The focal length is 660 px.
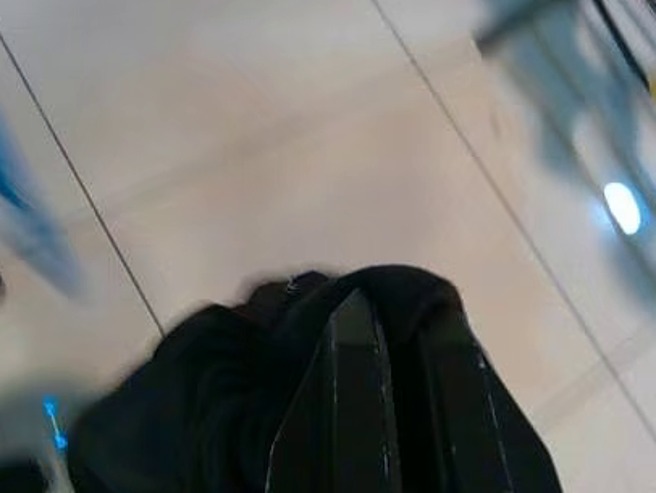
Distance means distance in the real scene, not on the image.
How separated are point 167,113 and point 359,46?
1.024ft

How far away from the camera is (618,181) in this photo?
102.4cm

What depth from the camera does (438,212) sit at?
3.033ft

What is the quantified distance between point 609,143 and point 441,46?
0.316m

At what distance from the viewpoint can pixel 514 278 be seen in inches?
36.36

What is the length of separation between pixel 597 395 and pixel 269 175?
54.3 cm

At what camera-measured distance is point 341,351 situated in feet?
0.267

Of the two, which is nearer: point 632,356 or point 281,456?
point 281,456

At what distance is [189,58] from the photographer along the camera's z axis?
89.3 cm

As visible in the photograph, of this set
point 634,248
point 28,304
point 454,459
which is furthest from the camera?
point 634,248

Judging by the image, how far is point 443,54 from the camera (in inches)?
39.81

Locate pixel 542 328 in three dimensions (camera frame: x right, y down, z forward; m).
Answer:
(0.300, 0.115, 0.911)

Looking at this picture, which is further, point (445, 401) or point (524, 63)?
point (524, 63)

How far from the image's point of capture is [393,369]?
3.57 inches

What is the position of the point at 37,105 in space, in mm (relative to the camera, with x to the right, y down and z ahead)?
(-370, -180, 819)

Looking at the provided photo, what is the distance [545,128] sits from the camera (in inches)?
40.12

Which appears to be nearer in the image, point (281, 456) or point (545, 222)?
point (281, 456)

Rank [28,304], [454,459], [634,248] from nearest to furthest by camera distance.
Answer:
[454,459]
[28,304]
[634,248]

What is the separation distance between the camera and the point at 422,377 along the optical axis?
0.083 meters

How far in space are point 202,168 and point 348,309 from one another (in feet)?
2.587

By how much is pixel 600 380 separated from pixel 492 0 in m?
0.629

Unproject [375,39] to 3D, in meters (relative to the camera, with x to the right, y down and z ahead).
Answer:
(0.073, -0.318, 0.985)

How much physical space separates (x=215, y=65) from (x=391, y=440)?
0.888m
